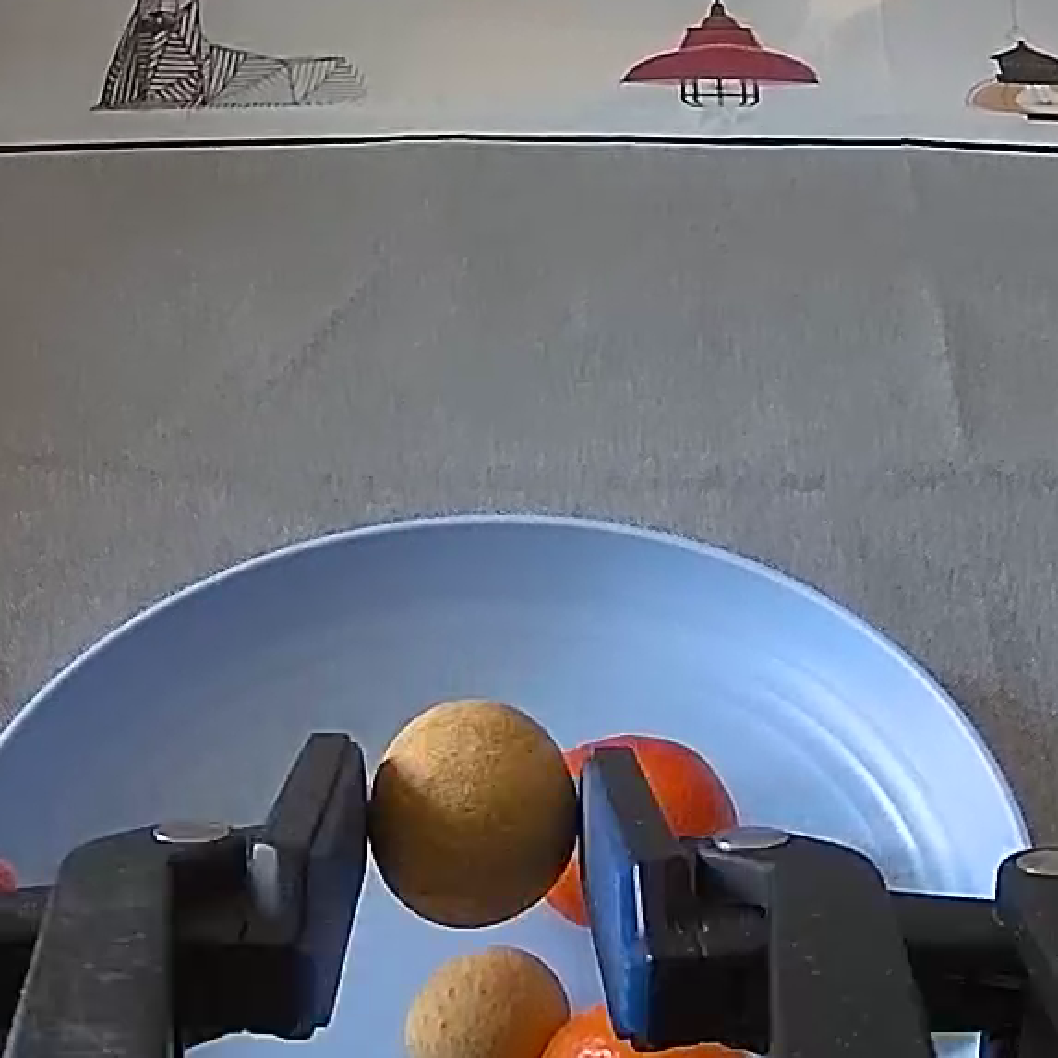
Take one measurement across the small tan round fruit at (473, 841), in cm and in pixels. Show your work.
True size ≈ 2.2 cm
Edges: (473, 702), (473, 925)
Size in the image = 925 - 702 = 223 px
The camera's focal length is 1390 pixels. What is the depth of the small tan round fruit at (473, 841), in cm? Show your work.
Distance = focal length × true size / size in the image = 1390 × 2.2 / 223 = 13.7 cm
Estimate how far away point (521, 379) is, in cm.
40.1
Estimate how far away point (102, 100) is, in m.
0.594
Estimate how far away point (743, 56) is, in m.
0.568
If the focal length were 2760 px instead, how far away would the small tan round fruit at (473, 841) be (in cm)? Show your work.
Distance = focal length × true size / size in the image = 2760 × 2.2 / 223 = 27.2 cm
